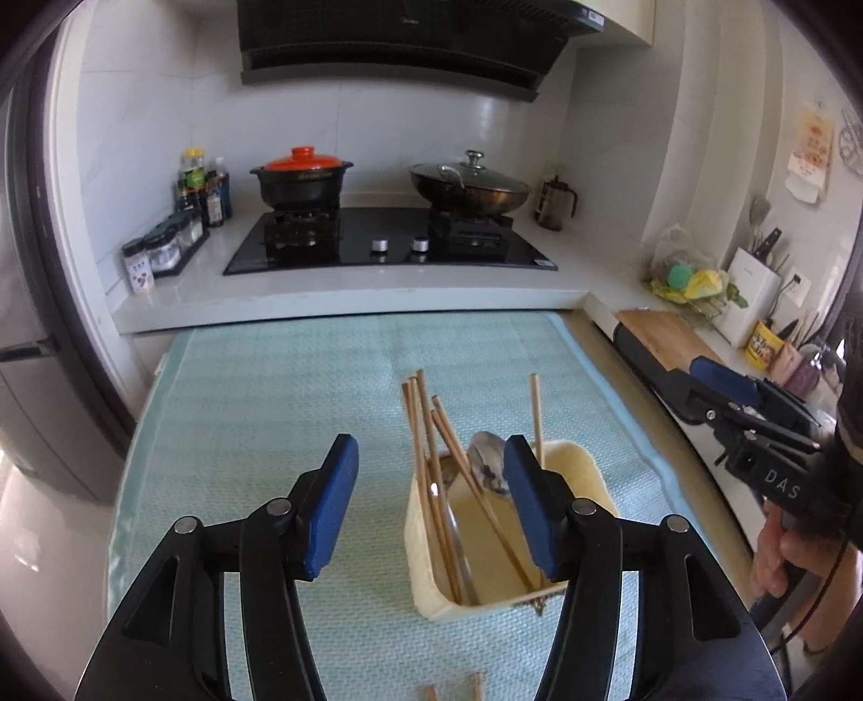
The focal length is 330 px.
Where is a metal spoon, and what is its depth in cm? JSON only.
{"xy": [487, 467], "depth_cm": 26.0}
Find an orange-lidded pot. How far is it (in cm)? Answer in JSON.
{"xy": [302, 181], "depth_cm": 61.0}
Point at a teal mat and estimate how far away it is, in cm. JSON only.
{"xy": [280, 399], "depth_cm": 42.9}
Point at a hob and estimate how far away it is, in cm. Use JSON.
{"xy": [388, 243], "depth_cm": 72.2}
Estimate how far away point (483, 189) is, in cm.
65.8
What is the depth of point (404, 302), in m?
0.60
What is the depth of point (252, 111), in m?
0.68
